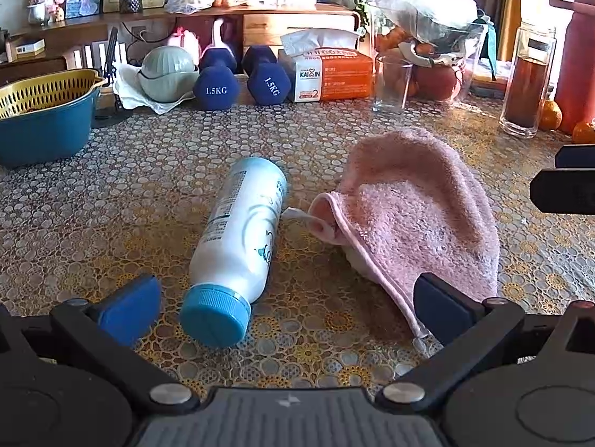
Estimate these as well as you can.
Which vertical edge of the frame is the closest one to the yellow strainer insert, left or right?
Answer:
Left.
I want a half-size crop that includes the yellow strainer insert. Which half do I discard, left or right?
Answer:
Right.
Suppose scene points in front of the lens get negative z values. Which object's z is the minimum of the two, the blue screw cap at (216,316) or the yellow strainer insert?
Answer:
The yellow strainer insert.
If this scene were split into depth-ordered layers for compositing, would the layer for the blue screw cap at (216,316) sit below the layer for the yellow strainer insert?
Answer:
No.
